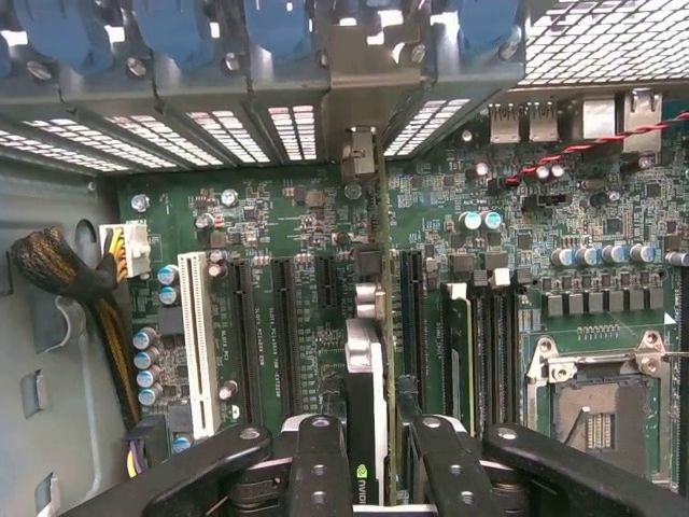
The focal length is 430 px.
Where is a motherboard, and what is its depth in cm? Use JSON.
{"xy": [534, 315], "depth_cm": 21.1}
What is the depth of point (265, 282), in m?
0.204
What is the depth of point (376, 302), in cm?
14.8
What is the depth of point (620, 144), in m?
0.179
